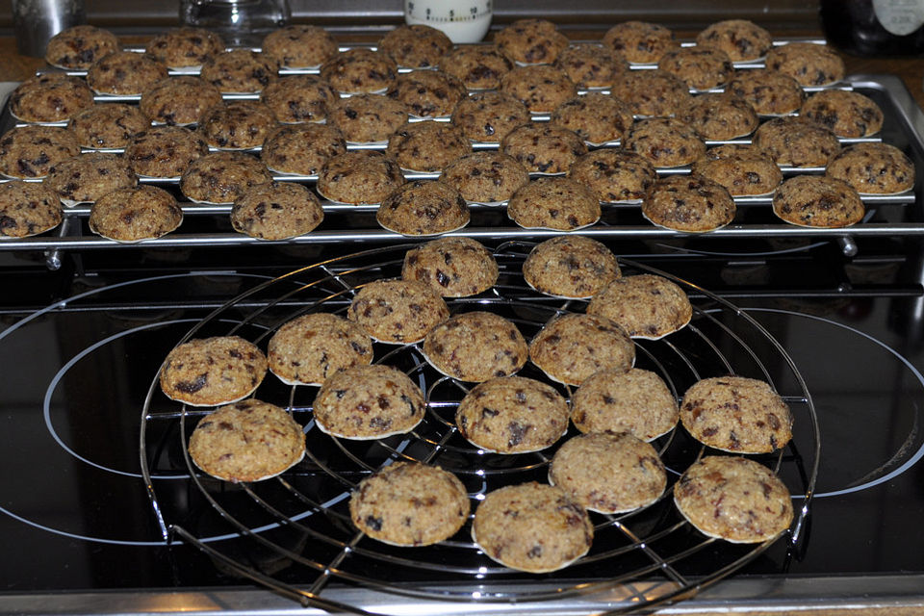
What's nearer the camera in this picture, the point at x=295, y=516 or the point at x=696, y=332?
the point at x=295, y=516
Quick sanity check: the golden brown cookie at x=531, y=527 more than 100 centimetres out from the camera? (yes/no)
no
Estimate the real-world distance between the point at x=295, y=516 and the golden brown cookie at x=531, y=527. (in centimeters)
11.0 centimetres
Report the point-to-point distance between the point at x=857, y=506 and the point at x=696, y=332. (in centimeters)
15.6 centimetres
Quick one: depth of the point at x=541, y=416 in centimeters?
79.5 centimetres
What distance separates the point at x=857, y=506 from the camera in centimeters?
74.4 centimetres
